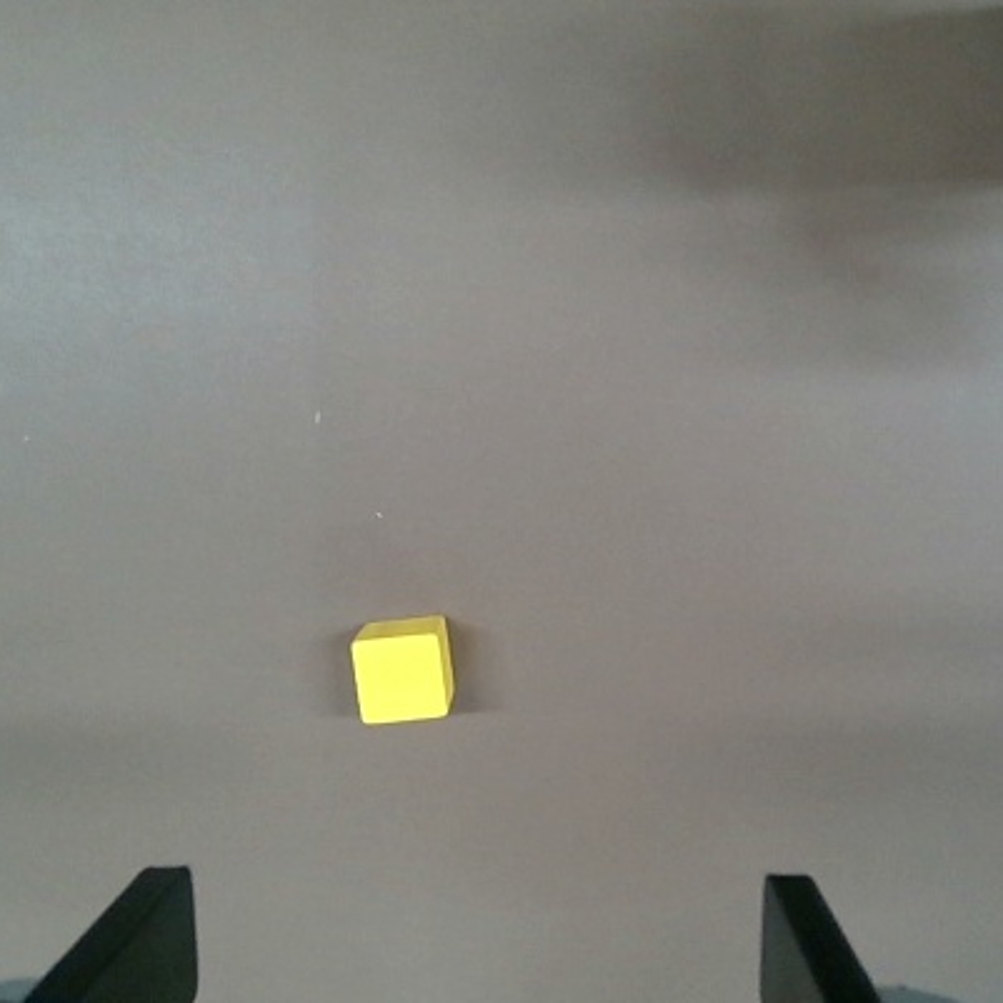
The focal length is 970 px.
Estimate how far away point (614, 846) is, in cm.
61.4
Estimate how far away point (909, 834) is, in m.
0.614
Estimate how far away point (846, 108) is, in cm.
54.2
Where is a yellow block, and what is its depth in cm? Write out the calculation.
Pixel: (398, 656)
Endpoints: (355, 677), (451, 664)
Apparent size = √((451 - 355)² + (677 - 664)²) = 97 px
Real size ≈ 5.4 cm
Depth = focal length × real size / apparent size = 970 × 5.4 / 97 = 54.0 cm
